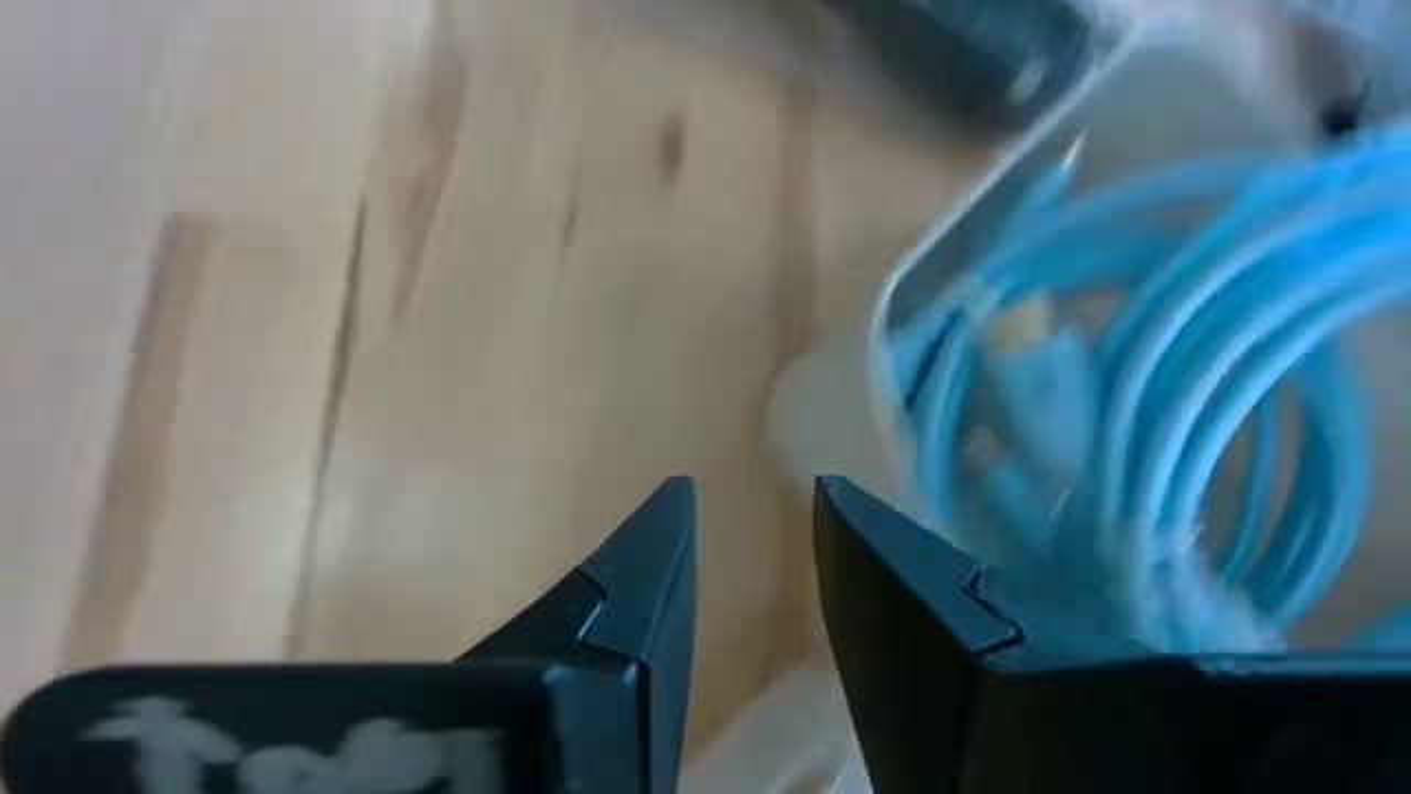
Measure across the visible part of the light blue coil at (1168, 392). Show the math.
Physical span ≈ 12.0 cm
Endpoints: (902, 392), (1359, 392)
Apparent span = 1359 - 902 = 457 px
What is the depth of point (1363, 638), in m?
0.196
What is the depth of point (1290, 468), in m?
0.198
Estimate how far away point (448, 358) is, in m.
0.188
